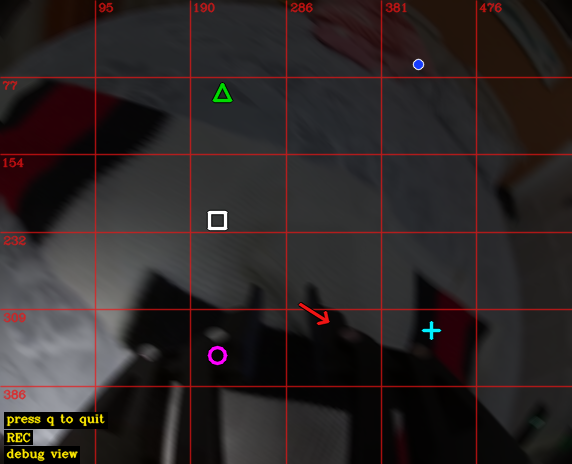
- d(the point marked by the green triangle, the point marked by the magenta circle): 245 millimetres
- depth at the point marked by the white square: 143 millimetres
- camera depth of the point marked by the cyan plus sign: 186 millimetres
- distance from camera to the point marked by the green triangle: 211 millimetres
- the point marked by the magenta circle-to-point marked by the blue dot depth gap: 723 millimetres
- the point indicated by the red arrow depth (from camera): 88 millimetres
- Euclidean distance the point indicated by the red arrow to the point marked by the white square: 93 millimetres
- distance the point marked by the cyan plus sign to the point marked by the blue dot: 1241 millimetres
